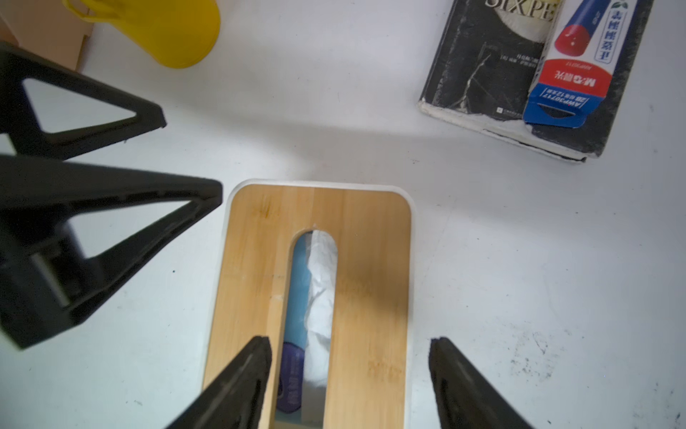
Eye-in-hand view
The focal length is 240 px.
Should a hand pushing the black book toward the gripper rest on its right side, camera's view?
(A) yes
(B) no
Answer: A
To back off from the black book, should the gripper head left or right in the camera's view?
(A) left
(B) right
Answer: A
